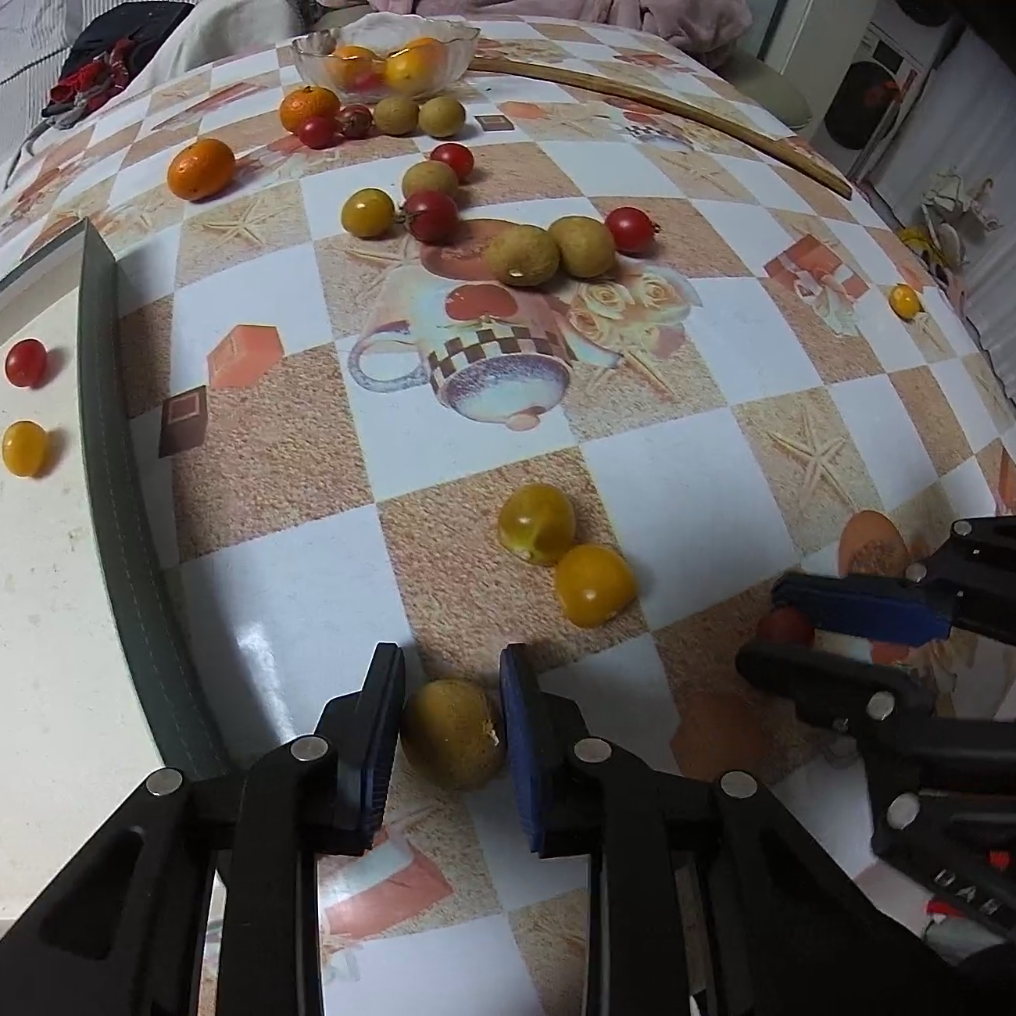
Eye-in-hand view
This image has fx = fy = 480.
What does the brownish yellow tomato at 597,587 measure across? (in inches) 0.8
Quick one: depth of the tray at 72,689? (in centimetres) 11.8
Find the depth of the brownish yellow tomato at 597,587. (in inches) 4.7
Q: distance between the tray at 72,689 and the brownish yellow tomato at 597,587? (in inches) 6.6
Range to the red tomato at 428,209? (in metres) 0.158
